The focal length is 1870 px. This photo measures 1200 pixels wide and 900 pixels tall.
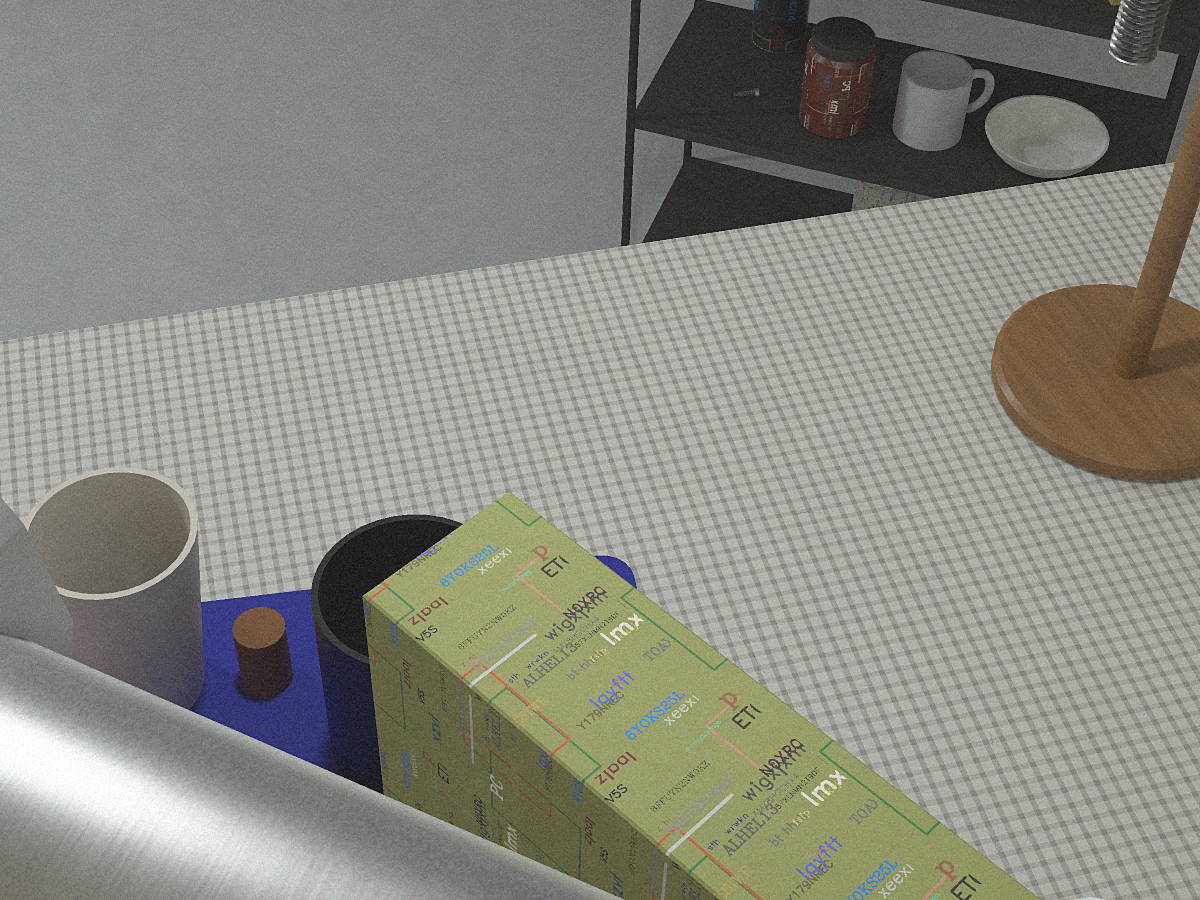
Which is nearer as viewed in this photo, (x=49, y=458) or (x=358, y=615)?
(x=358, y=615)

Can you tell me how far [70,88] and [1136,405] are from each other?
1951mm

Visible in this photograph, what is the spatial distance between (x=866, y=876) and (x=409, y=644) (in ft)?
0.471

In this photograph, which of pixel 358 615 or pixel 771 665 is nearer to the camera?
pixel 358 615

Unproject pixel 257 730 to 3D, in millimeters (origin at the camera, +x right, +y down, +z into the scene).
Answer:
(-158, 129, 861)

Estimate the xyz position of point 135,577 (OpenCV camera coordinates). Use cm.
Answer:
(-21.5, 5.9, 86.4)

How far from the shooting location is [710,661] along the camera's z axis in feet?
1.713

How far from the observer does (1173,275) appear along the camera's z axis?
3.164 ft

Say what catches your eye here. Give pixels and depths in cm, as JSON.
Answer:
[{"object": "cup", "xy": [122, 552], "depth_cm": 85.3}]

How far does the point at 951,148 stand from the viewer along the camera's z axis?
2127 millimetres

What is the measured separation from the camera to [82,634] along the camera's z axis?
2.617 ft

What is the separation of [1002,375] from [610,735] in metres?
0.569

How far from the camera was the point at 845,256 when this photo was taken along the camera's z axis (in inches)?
43.42

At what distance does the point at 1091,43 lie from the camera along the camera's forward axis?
272.9 cm

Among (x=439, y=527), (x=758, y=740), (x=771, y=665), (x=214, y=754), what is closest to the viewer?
(x=214, y=754)

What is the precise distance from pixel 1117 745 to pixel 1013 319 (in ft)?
0.909

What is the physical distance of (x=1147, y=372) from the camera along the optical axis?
1.021 metres

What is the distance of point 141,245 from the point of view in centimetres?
236.9
